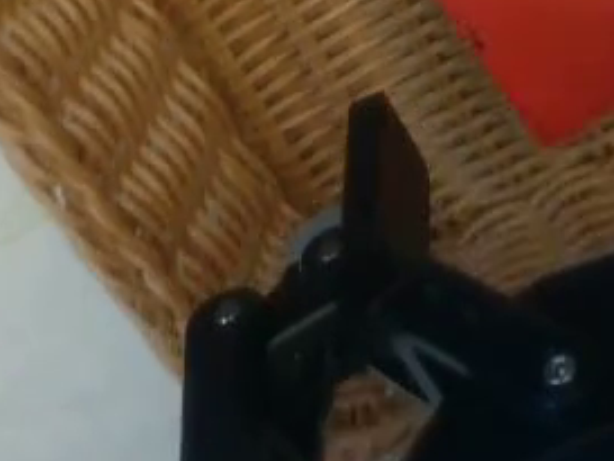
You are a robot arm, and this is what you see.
Say the depth of the spot at pixel (102,270).
(A) 8 centimetres (B) 16 centimetres (C) 32 centimetres (D) 4 centimetres
Answer: C
From this vantage point, how far off is the spot at pixel (392,430)?
(A) 65 centimetres (B) 33 centimetres (C) 128 centimetres
Answer: B
Estimate depth: the spot at pixel (39,378).
(A) 41 centimetres (B) 24 centimetres
Answer: A
What's the z-distance of the spot at pixel (289,181) from the camera?
(A) 164 centimetres (B) 77 centimetres (C) 17 centimetres (D) 36 centimetres
Answer: D
what depth is the spot at pixel (419,61) at
(A) 34 centimetres (B) 16 centimetres
Answer: A
How far does the camera sit from the spot at pixel (594,181)?
(A) 34 centimetres (B) 16 centimetres (C) 24 centimetres
Answer: A
